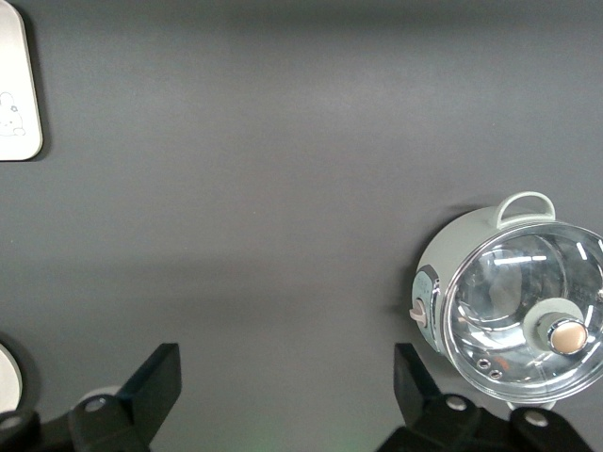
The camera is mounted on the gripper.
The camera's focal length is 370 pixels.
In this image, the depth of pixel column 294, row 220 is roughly 57.0 centimeters.
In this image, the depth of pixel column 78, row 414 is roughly 10.3 centimeters.
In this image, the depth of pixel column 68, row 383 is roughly 62.8 centimeters.
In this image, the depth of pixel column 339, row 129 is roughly 54.3 centimeters.
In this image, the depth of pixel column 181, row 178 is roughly 56.0 centimeters.
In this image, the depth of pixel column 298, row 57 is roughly 52.6 centimeters.
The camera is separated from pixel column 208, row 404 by 63.2 centimeters.
